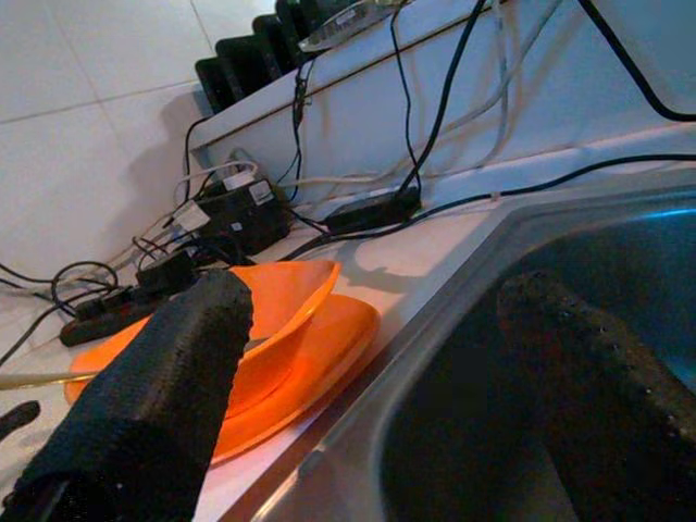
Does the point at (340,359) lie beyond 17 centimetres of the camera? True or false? true
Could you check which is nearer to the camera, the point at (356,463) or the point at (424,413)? The point at (356,463) sits closer.
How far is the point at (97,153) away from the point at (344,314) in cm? Looks like 64.7 centimetres.
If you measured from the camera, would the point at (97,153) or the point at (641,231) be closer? The nearer one is the point at (641,231).
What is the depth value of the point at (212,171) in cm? 78.6 centimetres.
